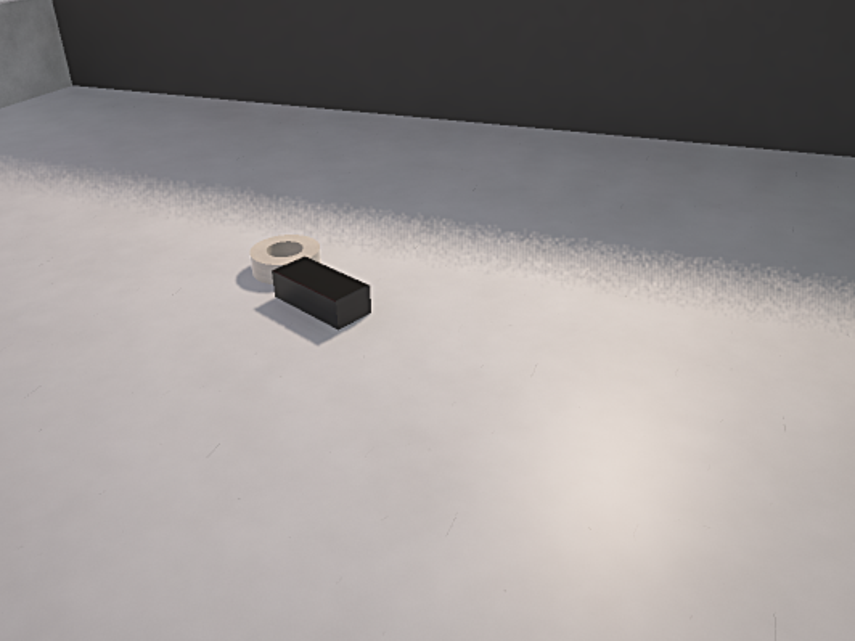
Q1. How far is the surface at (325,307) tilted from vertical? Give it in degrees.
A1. 1°

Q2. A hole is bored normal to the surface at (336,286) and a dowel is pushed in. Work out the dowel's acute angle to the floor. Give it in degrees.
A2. 90°

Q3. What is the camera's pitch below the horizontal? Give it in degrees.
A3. 31°

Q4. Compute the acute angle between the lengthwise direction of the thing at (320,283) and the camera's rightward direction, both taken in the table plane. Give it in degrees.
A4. 43°

